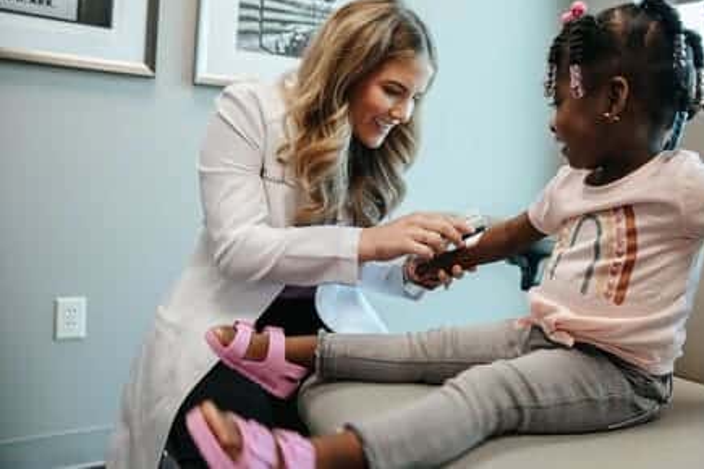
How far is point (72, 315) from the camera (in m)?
1.560
